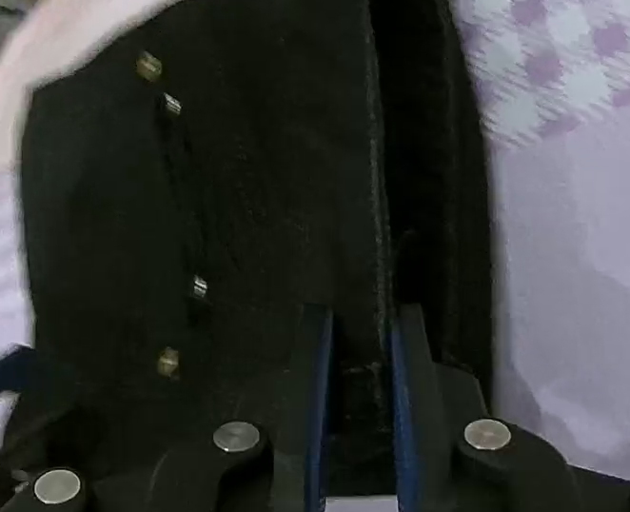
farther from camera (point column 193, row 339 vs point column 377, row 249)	Point column 193, row 339.
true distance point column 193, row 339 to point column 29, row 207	15.0 cm.
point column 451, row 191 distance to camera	15.1 cm.
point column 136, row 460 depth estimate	19.8 cm.
